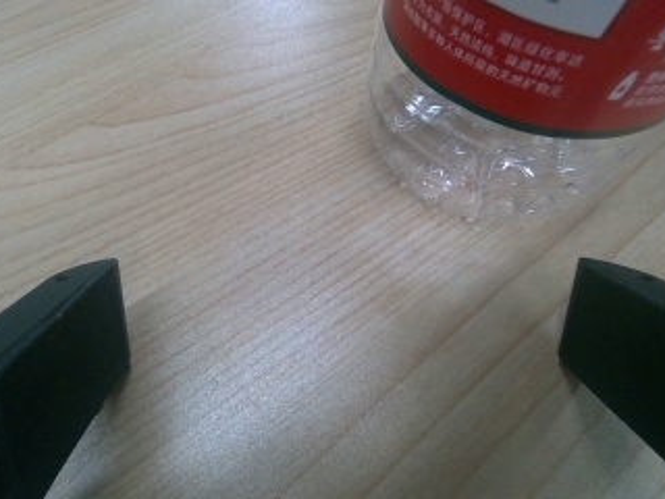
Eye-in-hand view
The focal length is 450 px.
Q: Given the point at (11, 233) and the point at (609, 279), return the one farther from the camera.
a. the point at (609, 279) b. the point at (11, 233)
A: b
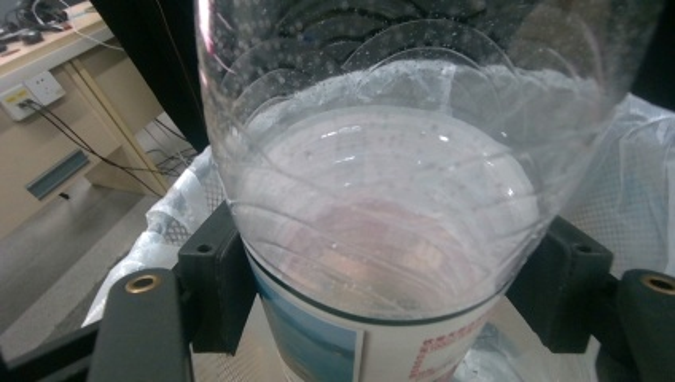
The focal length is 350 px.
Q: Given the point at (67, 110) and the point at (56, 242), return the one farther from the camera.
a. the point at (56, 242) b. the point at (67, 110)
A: a
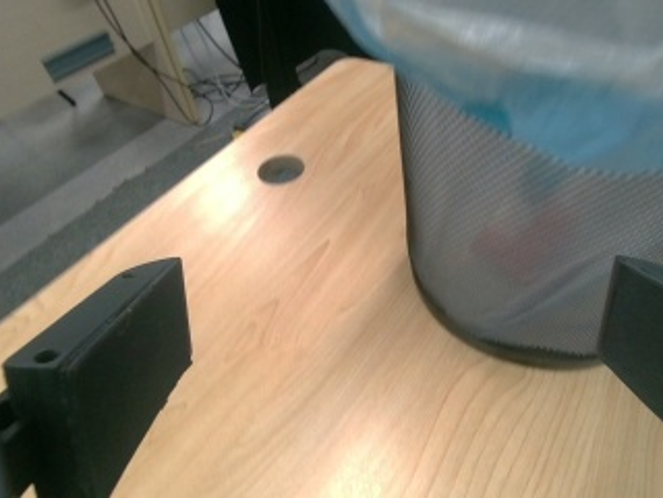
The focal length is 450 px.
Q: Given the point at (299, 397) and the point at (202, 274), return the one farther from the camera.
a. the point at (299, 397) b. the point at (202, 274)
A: b
